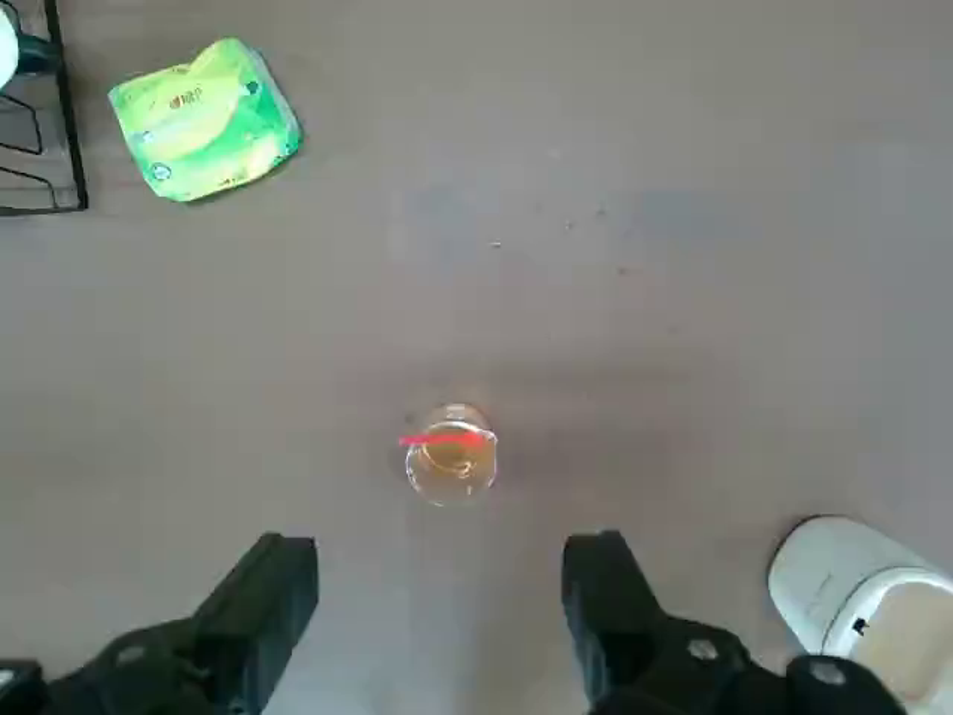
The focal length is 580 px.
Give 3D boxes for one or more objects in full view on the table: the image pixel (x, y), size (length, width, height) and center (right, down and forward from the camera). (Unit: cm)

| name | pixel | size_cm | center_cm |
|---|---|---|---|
| green tissue pack | [218, 121] | [14.2, 10.5, 5.2] | [-24.0, -21.0, 52.5] |
| clear glass cup | [460, 464] | [8.2, 7.8, 9.1] | [-2.1, 8.6, 54.5] |

